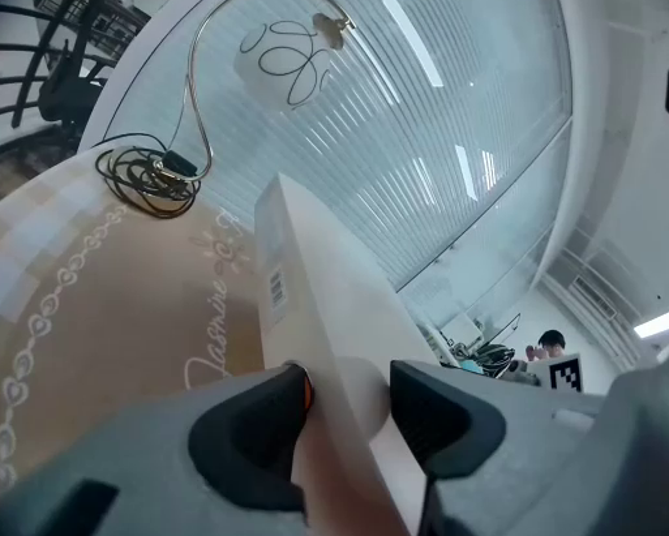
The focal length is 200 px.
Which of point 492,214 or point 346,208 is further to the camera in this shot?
point 492,214

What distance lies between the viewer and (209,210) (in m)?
0.348

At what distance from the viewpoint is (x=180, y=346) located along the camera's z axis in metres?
0.153

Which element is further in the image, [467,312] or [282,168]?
[467,312]

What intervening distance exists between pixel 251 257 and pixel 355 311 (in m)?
0.285

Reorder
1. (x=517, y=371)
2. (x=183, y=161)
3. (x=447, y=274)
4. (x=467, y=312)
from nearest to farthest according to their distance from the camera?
1. (x=517, y=371)
2. (x=183, y=161)
3. (x=447, y=274)
4. (x=467, y=312)

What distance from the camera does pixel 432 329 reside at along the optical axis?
138.1 cm

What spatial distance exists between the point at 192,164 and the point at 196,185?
1.61 inches

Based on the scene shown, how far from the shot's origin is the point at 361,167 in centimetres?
48.9

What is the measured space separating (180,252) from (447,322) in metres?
1.803

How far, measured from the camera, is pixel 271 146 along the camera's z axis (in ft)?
1.280

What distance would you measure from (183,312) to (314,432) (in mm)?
177

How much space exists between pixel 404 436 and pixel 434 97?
27.33 inches

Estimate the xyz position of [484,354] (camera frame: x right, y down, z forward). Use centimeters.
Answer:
(147.1, 86.0, 154.9)

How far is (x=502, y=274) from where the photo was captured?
136.6cm

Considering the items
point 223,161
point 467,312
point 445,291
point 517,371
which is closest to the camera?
point 517,371

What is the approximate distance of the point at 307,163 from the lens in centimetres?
44.1

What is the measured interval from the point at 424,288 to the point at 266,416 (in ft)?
3.386

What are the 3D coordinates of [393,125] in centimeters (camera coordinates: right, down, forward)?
(14.8, -37.3, 43.7)

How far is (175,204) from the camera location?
0.267m

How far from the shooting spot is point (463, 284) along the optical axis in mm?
1146

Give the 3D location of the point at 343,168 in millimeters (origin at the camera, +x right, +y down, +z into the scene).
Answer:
(21, -256, 477)

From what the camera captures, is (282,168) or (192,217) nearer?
(192,217)
